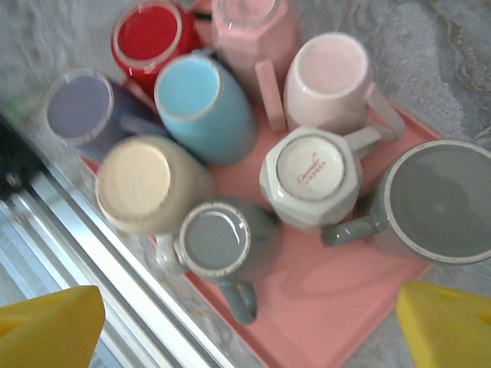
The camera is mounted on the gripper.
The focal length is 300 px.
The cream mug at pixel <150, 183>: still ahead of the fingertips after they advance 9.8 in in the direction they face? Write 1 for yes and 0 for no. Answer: 0
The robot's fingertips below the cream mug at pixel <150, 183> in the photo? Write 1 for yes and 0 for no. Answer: 1
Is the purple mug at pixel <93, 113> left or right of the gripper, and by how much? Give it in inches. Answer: left 5.5
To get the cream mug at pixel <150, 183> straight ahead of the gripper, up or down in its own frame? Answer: down
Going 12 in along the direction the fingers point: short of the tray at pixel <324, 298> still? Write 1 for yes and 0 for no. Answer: 0
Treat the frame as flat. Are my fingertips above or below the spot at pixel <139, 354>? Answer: above
